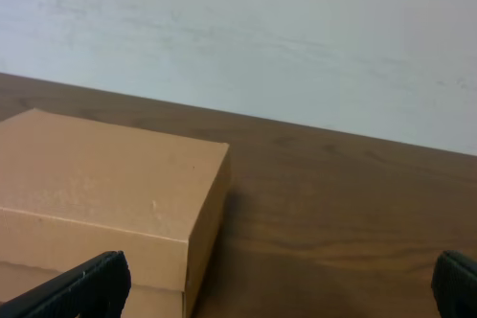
Prompt: how far sideways is the light-tan cardboard box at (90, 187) from the tool tip
Response: Left: 132 mm.

Prompt: Tool tip moves 50 mm along its heading. Still short of the light-tan cardboard box afterwards?
Response: Yes.

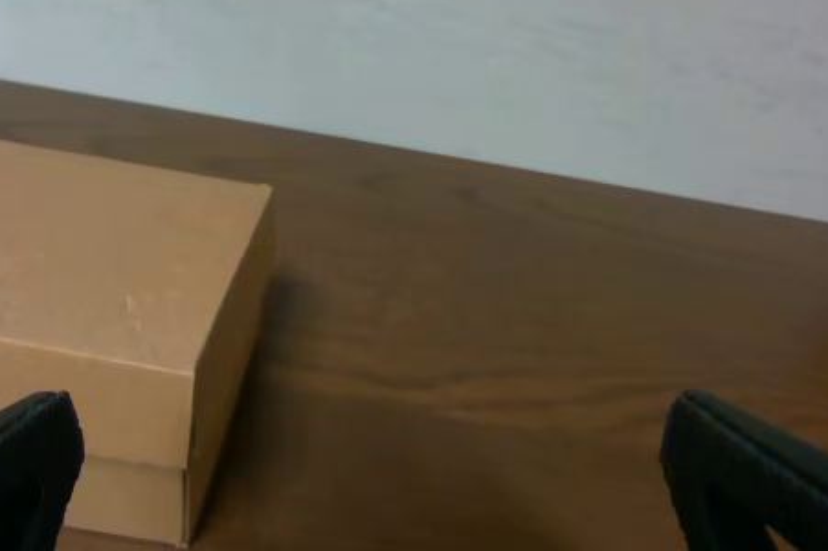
Prompt: how far sideways is the light-tan cardboard box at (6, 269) from the tool tip
Response: Left: 132 mm.

Prompt: Tool tip moves 60 mm along its heading. Still short of the light-tan cardboard box afterwards?
Response: Yes.

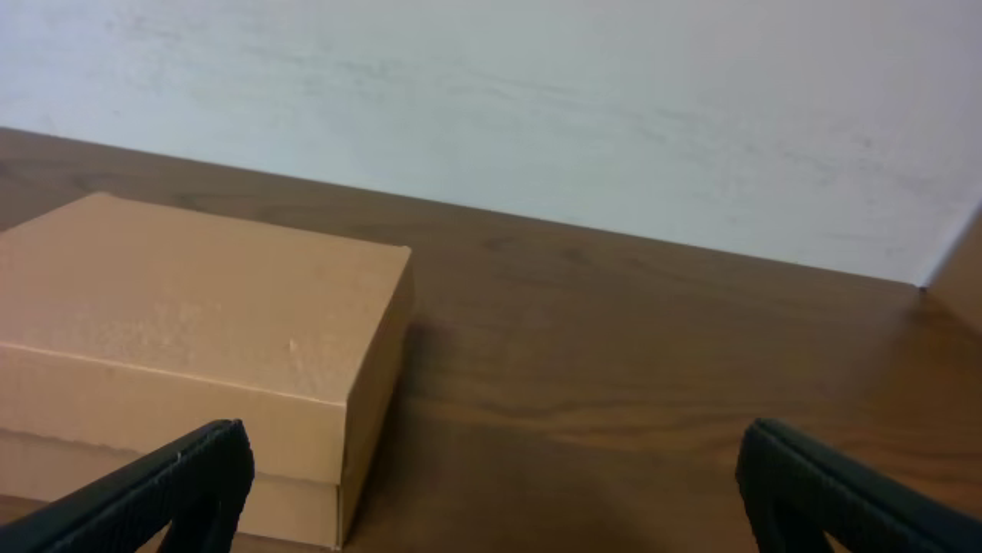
Prompt: how far sideways is the light-tan cardboard box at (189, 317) from the tool tip
Response: Left: 132 mm.

Prompt: Tool tip moves 200 mm along its heading. Still short of the light-tan cardboard box afterwards?
Response: No.

